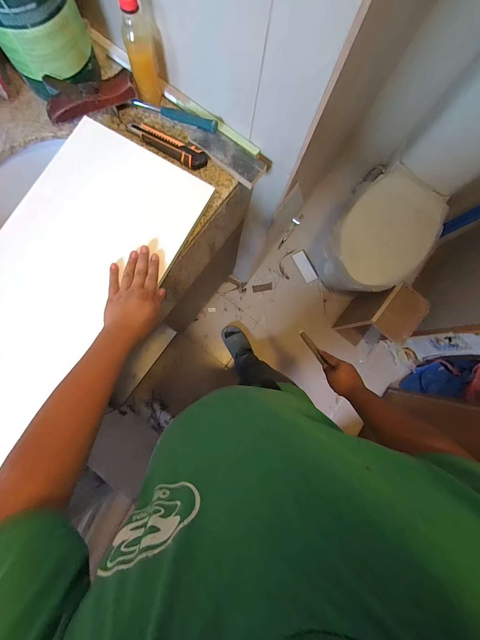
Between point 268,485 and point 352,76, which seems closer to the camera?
point 268,485

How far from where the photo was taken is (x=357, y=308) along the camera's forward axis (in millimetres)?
1383

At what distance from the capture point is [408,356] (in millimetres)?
1314

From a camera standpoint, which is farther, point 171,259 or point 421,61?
point 421,61

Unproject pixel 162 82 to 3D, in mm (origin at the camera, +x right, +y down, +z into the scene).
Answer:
(-175, -535, 570)

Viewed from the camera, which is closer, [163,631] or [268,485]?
[163,631]

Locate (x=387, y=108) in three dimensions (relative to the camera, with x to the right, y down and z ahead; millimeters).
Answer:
(651, -939, 1160)

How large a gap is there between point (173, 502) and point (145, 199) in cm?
56.1

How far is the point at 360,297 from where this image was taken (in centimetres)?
138.4

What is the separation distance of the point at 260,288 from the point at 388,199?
0.704m

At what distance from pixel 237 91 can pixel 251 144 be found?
9.7cm

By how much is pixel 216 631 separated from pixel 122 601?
0.069 m

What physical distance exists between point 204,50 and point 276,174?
0.265 m

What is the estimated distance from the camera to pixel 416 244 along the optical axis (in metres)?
1.038

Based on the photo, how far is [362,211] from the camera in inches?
41.93

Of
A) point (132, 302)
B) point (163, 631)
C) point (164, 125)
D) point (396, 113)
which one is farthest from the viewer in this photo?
point (396, 113)

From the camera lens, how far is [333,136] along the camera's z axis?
122.5cm

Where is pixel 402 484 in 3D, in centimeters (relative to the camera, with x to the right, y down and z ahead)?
(12.4, 12.6, 20.4)

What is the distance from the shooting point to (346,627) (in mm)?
138

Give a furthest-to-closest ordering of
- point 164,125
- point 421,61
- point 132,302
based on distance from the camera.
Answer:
1. point 421,61
2. point 164,125
3. point 132,302

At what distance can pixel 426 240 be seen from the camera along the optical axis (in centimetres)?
105.1

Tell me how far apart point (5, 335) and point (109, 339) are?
299 millimetres

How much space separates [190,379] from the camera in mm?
1402
